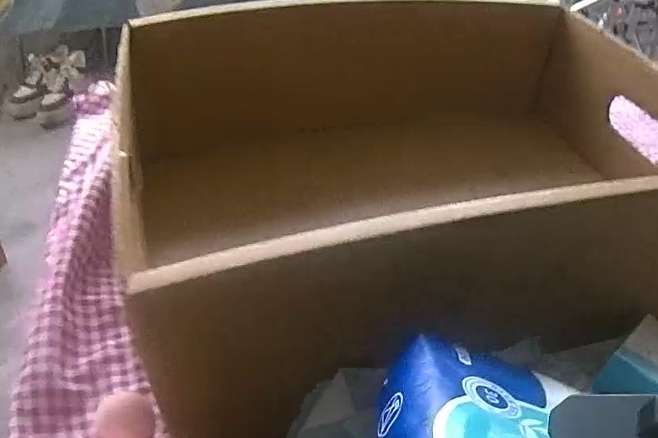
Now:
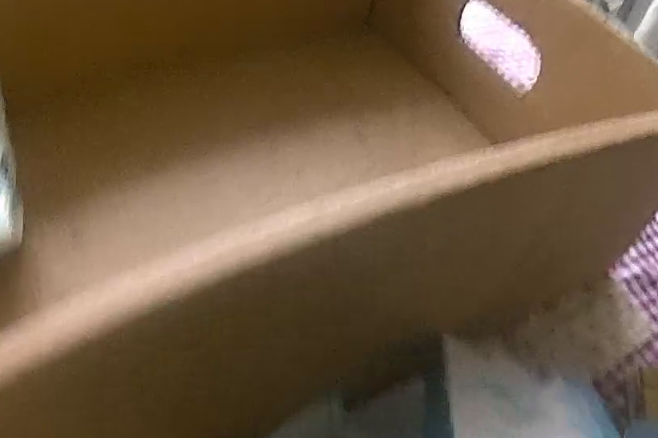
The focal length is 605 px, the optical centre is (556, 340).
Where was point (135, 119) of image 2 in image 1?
[360, 163]
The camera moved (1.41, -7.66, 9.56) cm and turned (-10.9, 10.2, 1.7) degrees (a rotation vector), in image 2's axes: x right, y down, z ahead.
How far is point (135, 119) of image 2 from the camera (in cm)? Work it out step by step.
Same point in image 1: (360, 163)
Lens distortion: too large to triangulate
Depth by eye ~ 25.7 cm
